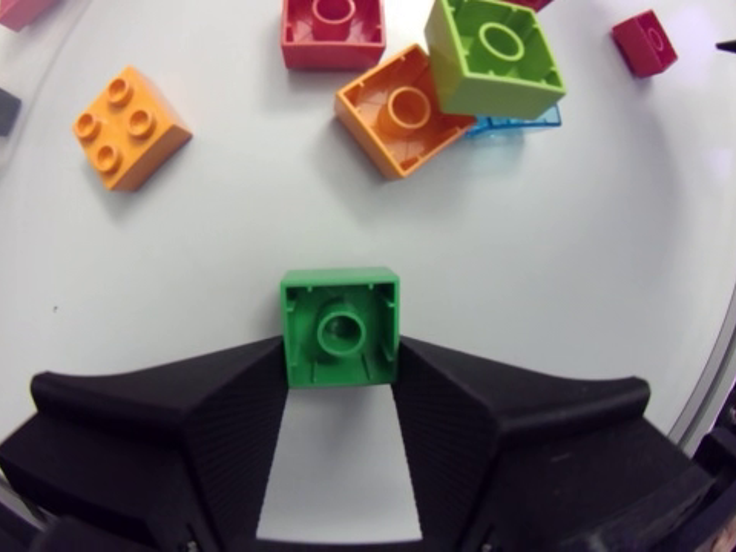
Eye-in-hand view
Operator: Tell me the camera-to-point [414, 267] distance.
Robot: approximately 12.5 cm
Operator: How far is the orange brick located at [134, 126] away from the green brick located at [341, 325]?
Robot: approximately 9.0 cm
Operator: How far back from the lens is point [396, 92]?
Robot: approximately 9.1 cm
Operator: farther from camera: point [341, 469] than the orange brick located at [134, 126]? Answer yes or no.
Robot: yes
